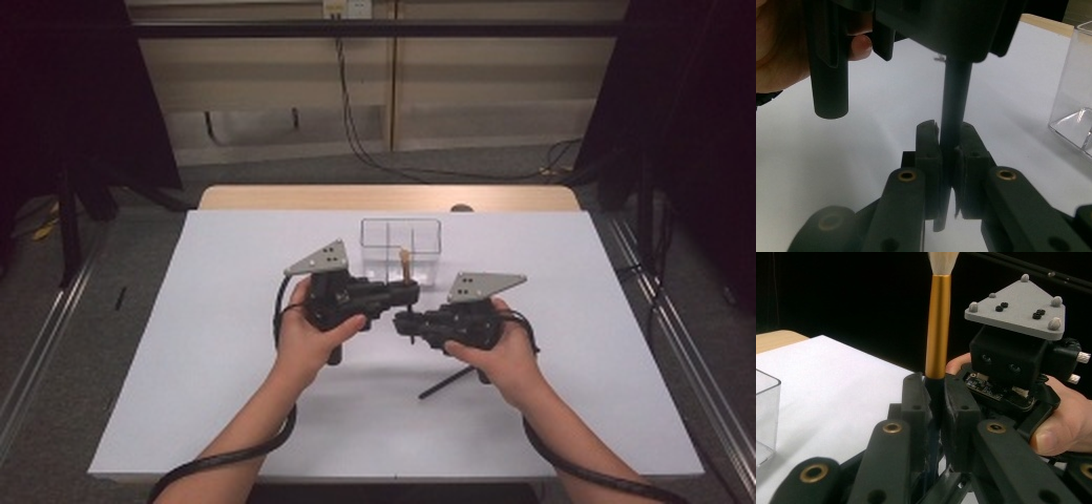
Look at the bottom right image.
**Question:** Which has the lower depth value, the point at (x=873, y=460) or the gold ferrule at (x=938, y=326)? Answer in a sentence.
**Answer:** The point at (x=873, y=460) and the gold ferrule at (x=938, y=326) differ in depth, and the closer of them is the point at (x=873, y=460).

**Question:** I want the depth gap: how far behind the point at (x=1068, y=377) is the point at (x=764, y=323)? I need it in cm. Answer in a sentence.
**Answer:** The distance from the camera to the point at (x=764, y=323) exceeds that to the point at (x=1068, y=377) by 110.1 centimetres.

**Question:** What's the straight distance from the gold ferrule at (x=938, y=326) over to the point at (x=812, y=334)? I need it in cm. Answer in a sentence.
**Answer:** In the real scene, the gold ferrule at (x=938, y=326) and the point at (x=812, y=334) are separated by 134.0 centimetres, point to point.

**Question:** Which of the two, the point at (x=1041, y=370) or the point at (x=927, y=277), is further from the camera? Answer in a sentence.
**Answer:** Comparing the point at (x=1041, y=370) with the point at (x=927, y=277), the object at greater depth is the point at (x=927, y=277).

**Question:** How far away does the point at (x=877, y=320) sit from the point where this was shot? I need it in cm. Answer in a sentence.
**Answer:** The estimated depth of the point at (x=877, y=320) from the camera is 109.5 centimetres.

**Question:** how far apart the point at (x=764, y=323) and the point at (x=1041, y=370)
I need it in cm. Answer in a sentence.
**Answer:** Taking depth into account, the point at (x=764, y=323) and the point at (x=1041, y=370) are 150.0 centimetres apart.

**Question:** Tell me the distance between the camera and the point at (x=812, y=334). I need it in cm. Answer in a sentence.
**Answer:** The point at (x=812, y=334) sits 124.5 centimetres from the camera.

